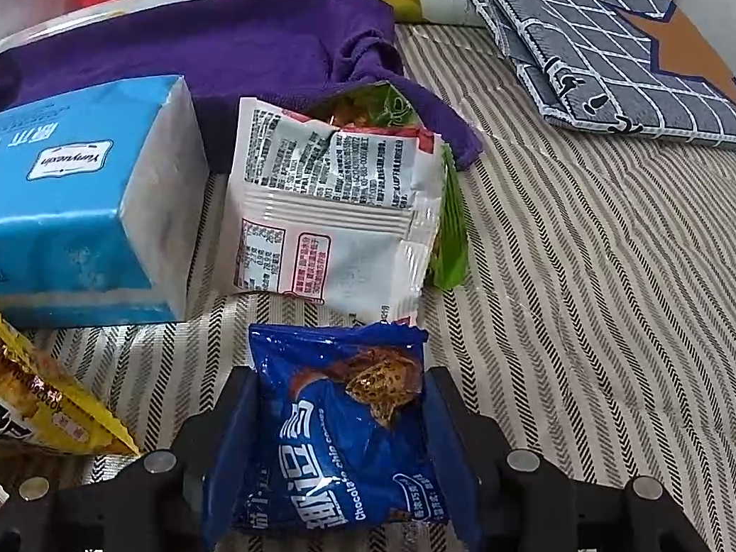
Question: Imagine showing someone this image flipped left-to-right; which object would they see farther right, the soft blue tissue pack near x=40, y=214 or the white sachet near x=337, y=214?
Options: the white sachet | the soft blue tissue pack
Answer: the soft blue tissue pack

Question: If this photo were flipped vertically, which side would the folded grey checked cloth near x=594, y=23 be on, right or left?
Options: left | right
Answer: right

Question: Which side of the yellow triangular packet near x=4, y=392, left or right from the camera's view, can a gripper come in from sideways with no risk of bumping the white sachet near x=337, y=214?
Options: left | right
Answer: left

Question: For a person standing where the camera is and facing the same way, which hand, right or left, is farther from the folded grey checked cloth near x=594, y=23?
Options: left | right
Answer: left

Question: If the yellow triangular packet near x=4, y=392 and the white sachet near x=337, y=214 were towed in a line straight toward the camera, would the white sachet near x=337, y=214 be in front?
Options: no | yes
Answer: no

Question: Which side of centre would the soft blue tissue pack near x=40, y=214 appear on in a copy of this photo wrongly mirrored left-to-right once, left or right?
Options: left | right
Answer: right

